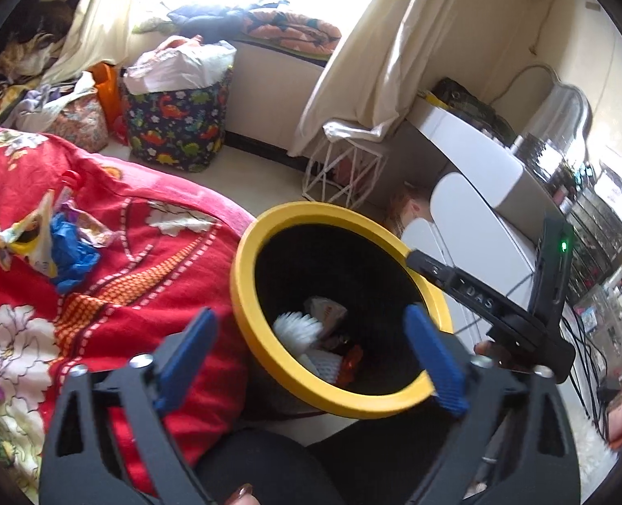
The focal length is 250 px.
Estimate the distance between the camera and pixel (463, 268).
(1) 0.54 m
(2) 0.27 m
1
Depth difference? pixel (464, 132) vs. pixel (351, 394).
(1) 0.25 m
(2) 0.47 m
2
Camera-to-pixel (168, 317) range?
(1) 0.17 m
(2) 0.11 m
(3) 0.07 m
(4) 0.28 m
1
What's the straight distance from pixel (186, 174) over to pixel (464, 132)?
(1) 2.61 m
(2) 5.72 m
(3) 1.19 m
(4) 0.54 m
3
How far is it from pixel (124, 332) over to pixel (168, 317)?
0.04 m
